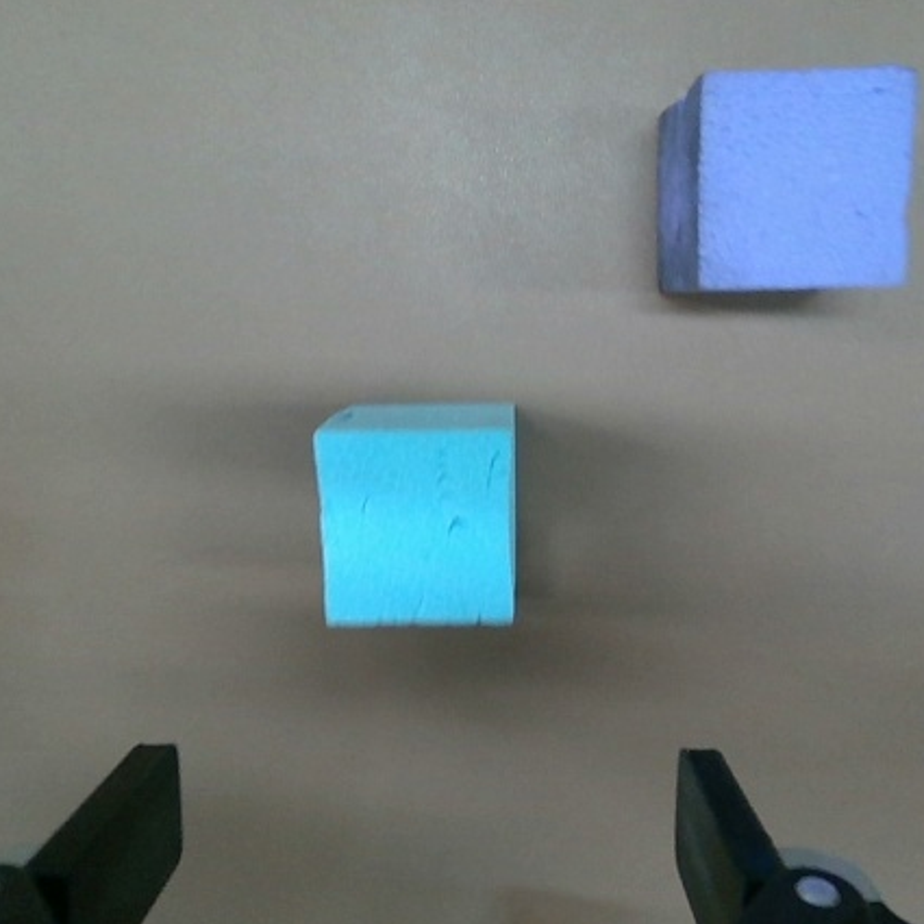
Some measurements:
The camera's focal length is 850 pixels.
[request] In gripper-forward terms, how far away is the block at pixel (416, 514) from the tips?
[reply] 0.089 meters
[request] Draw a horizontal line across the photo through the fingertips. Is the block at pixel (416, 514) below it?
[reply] no
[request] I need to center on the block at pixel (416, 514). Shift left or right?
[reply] left
